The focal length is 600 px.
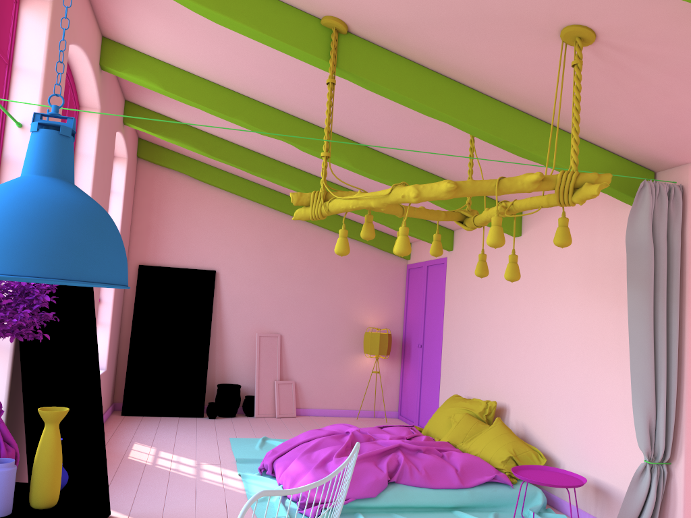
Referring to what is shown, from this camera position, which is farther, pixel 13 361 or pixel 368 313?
pixel 368 313

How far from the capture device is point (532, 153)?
14.5 ft

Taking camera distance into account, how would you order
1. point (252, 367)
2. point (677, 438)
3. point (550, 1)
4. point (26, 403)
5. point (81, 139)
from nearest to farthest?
point (550, 1), point (26, 403), point (677, 438), point (81, 139), point (252, 367)

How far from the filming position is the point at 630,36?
127 inches

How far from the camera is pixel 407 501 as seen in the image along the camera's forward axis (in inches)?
203

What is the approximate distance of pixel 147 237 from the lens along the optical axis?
30.1 feet

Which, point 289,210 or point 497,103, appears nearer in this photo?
point 497,103

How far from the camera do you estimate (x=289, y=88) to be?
17.8 feet

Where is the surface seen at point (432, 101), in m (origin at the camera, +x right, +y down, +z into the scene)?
(0.62, -1.17, 4.26)

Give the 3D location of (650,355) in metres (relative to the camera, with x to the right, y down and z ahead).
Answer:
(2.18, 0.64, 4.27)

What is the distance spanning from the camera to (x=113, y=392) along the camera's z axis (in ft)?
28.8

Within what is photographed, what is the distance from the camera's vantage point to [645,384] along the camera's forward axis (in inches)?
168

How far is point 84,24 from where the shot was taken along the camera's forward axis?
16.0 feet

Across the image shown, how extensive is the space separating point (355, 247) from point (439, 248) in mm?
5526

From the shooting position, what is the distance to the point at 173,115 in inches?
292

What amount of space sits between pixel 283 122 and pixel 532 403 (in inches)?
150

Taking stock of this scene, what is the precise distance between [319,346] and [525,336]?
4.14 meters

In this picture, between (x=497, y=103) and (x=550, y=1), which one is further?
(x=497, y=103)

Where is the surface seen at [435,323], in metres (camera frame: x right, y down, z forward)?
(1.32, 0.85, 8.79)

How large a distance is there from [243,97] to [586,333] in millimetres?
3956

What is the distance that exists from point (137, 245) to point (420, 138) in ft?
17.5

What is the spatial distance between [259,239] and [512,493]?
566 cm

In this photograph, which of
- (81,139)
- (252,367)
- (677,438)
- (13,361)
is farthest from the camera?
(252,367)
